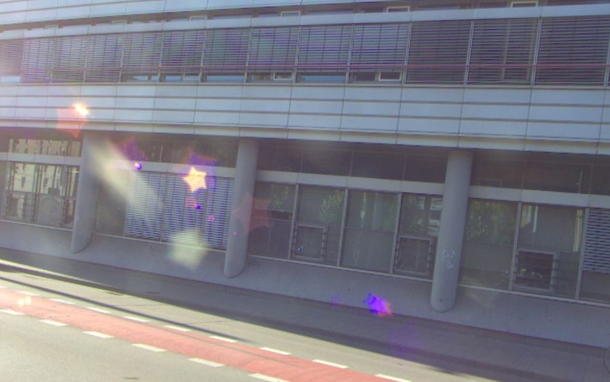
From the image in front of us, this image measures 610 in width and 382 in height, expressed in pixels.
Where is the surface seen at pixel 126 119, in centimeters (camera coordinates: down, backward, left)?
(-215, -1892, 558)

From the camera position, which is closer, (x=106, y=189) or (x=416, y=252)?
(x=416, y=252)

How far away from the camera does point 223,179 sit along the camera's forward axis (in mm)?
18638

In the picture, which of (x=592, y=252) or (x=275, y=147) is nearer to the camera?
(x=592, y=252)

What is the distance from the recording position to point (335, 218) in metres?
17.7

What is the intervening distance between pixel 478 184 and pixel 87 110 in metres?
12.2

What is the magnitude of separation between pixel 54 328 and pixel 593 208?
12451mm

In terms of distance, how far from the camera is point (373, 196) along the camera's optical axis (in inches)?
684

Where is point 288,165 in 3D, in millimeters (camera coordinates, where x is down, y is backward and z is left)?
(-719, -18139, 498)

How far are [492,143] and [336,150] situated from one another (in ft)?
14.4

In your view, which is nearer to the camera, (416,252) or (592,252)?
(592,252)

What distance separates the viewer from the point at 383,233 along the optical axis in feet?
55.5

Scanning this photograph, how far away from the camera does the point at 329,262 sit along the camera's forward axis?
1734 cm

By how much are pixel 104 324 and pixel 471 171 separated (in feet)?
32.4

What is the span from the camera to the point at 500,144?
14989 mm

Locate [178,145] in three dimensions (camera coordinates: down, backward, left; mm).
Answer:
(-1383, -19589, 4099)

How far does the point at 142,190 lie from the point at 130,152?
1.42 m

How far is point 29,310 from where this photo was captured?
10288 millimetres

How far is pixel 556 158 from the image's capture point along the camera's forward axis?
15542mm

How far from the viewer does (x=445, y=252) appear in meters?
15.4

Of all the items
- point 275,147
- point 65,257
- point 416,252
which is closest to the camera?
point 416,252

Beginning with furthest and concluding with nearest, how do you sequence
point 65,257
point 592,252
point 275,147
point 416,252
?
point 65,257, point 275,147, point 416,252, point 592,252

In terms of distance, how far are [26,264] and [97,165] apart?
3.97 meters
